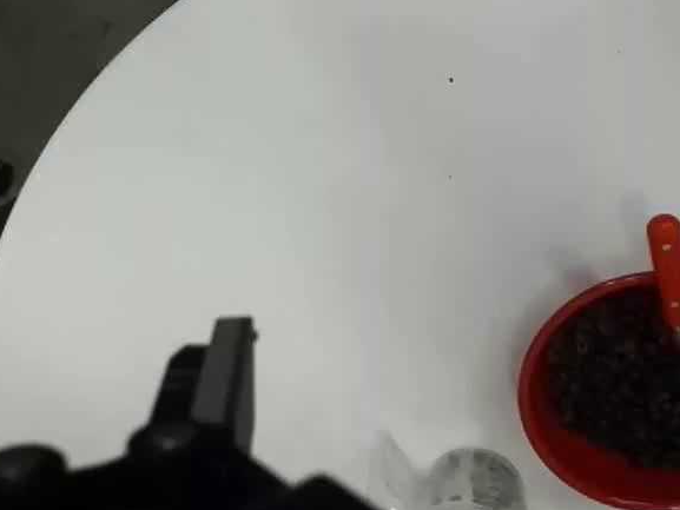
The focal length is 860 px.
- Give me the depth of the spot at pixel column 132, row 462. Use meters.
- Approximately 0.113 metres.
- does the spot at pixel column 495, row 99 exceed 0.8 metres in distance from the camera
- No.
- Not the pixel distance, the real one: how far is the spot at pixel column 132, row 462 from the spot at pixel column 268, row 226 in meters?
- Approximately 0.480 metres.
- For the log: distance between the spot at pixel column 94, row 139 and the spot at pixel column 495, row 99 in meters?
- Approximately 0.271 metres.
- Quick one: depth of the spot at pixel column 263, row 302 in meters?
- Approximately 0.610 metres.
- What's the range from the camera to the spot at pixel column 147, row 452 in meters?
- Approximately 0.112 metres.
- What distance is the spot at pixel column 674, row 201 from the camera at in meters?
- Approximately 0.537 metres.
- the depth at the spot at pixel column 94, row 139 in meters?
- Approximately 0.591 metres.
